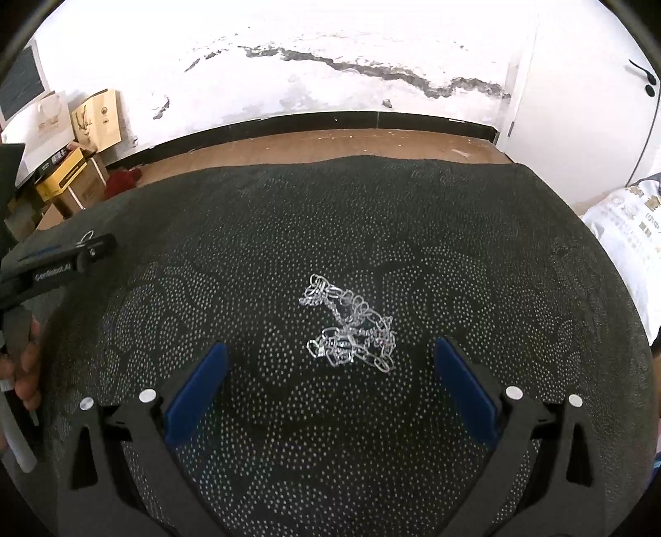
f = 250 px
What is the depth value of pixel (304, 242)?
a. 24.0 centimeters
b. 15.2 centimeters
b
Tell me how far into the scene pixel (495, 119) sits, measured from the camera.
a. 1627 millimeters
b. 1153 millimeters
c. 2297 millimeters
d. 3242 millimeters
b
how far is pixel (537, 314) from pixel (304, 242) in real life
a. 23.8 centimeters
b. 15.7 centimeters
b
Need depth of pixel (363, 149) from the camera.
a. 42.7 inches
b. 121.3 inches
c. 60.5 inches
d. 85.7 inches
a
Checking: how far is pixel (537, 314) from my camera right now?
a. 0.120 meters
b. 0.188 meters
a
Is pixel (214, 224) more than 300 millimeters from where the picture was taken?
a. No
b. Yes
a
